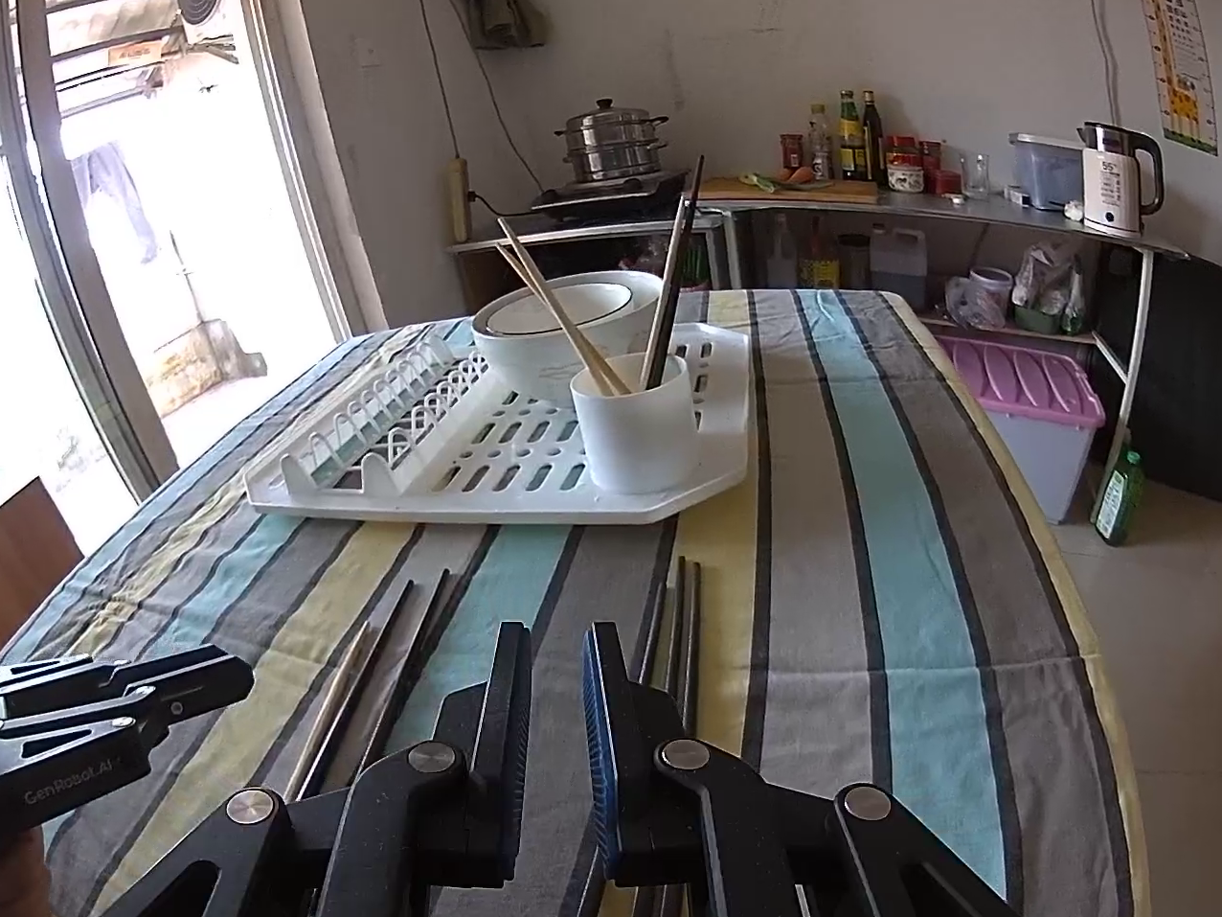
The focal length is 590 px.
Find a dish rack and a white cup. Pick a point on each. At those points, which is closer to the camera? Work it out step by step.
Dish rack: at (436, 441), depth: about 43.2 cm
White cup: at (643, 436), depth: about 30.8 cm
Comparison: 30.8 < 43.2
Closer: white cup
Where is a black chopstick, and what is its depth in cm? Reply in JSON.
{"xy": [669, 912], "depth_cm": 15.2}
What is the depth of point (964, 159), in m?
1.035
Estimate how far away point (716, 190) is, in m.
1.149
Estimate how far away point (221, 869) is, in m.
0.051
